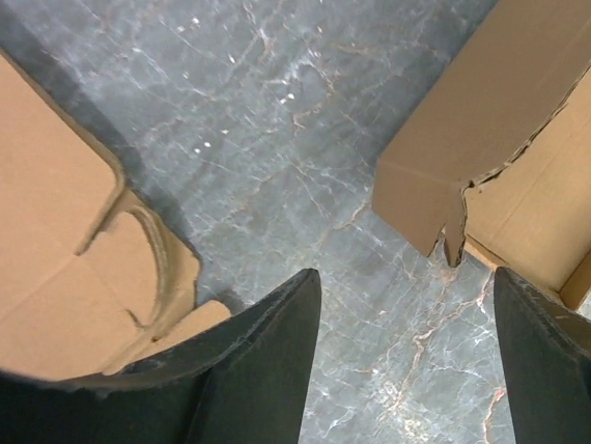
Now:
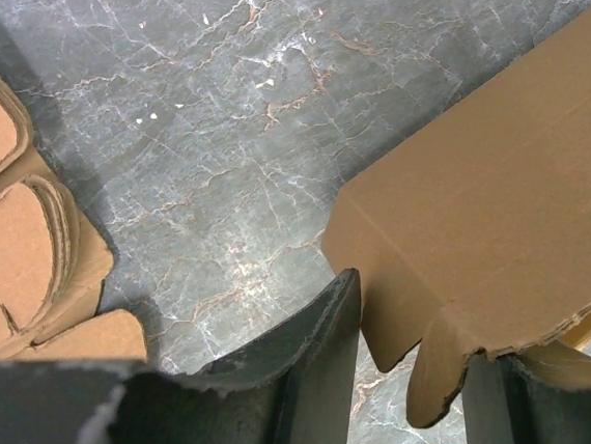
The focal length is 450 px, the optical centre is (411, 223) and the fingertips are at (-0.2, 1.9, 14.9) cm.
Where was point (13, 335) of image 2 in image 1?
[139, 331]
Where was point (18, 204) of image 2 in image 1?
[125, 229]
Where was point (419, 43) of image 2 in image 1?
[406, 34]
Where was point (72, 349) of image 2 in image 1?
[180, 338]
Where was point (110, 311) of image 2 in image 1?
[204, 303]
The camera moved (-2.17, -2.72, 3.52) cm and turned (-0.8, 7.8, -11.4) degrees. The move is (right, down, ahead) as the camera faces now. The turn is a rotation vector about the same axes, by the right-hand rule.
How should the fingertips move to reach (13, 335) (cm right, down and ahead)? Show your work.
Match in image 1: (139, 331)
Lens distortion: small
Corrected for the turn = (139, 331) rotated by (0.8, -7.8, 11.4) degrees = (31, 267)
Disparity in y = 267 - 335 = -68 px
Pixels from centre = 267 - 223 = 44 px
Depth = (focal length * move down - pixels from centre * move ahead) / disparity = (450 * (-2.72) - 44 * 3.52) / (-68) = (-1224 - 154.88) / (-68) = -1378.88 / (-68) = 20.3 cm
Right of the camera: about -18.2 cm
Down from the camera: about 5.1 cm
From the fingertips = (right, down, depth) - fingertips = (-18.2, 5.1, 20.3) - (-0.2, 1.9, 14.9) = (-18.0, 3.2, 5.4) cm
Is that point where the fingertips would close? no
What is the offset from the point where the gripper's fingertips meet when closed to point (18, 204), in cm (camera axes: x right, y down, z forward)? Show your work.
Match in image 1: (125, 229)
Lens distortion: small
Corrected for the turn = (125, 229) rotated by (0.8, -7.8, 11.4) degrees = (36, 154)
Disparity in y = 154 - 204 = -50 px
Pixels from centre = 154 - 223 = -69 px
Depth = (focal length * move down - pixels from centre * move ahead) / disparity = (450 * (-2.72) - (-69) * 3.52) / (-50) = (-1224 - (-242.88)) / (-50) = -981.12 / (-50) = 19.6 cm
Right of the camera: about -17.4 cm
Down from the camera: about -0.8 cm
From the fingertips = (right, down, depth) - fingertips = (-17.4, -0.8, 19.6) - (-0.2, 1.9, 14.9) = (-17.2, -2.7, 4.7) cm
Is that point where the fingertips would close? no
